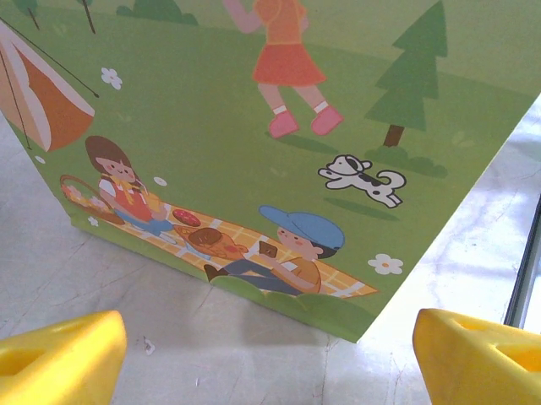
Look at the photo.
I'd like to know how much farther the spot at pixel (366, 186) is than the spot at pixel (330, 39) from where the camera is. 26 millimetres
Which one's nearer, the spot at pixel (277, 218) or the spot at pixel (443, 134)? the spot at pixel (443, 134)
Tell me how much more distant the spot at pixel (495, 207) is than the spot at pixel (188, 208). 104 millimetres
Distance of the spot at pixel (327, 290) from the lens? 162 millimetres
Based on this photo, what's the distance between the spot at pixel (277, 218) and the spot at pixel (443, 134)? 71 millimetres
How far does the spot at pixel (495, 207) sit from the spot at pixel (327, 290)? 186 millimetres
